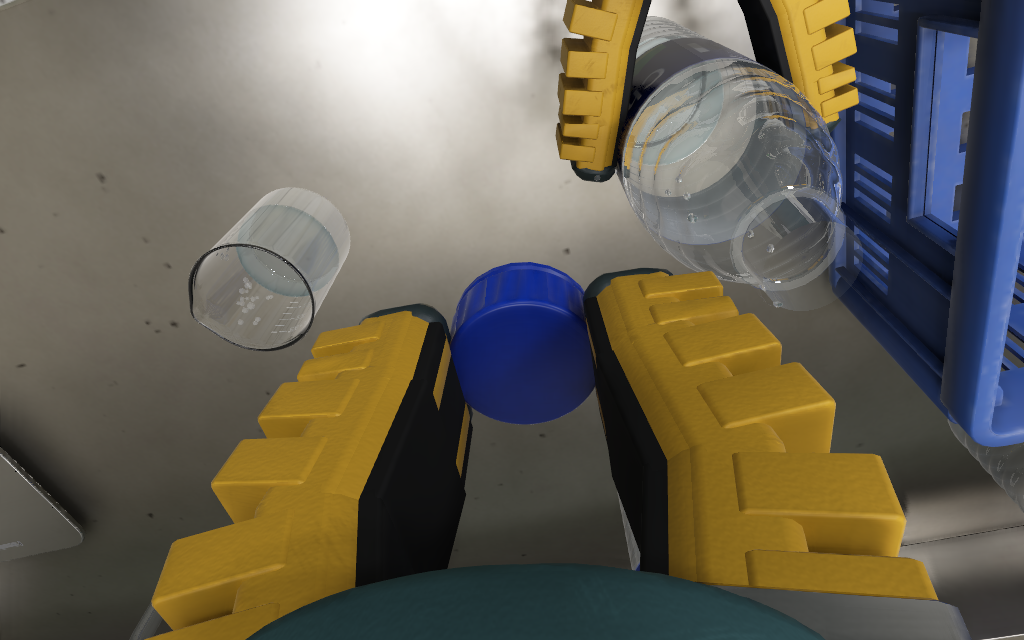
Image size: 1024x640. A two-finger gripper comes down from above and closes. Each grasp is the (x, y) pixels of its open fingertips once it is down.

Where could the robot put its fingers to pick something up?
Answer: [[201, 231], [333, 317]]

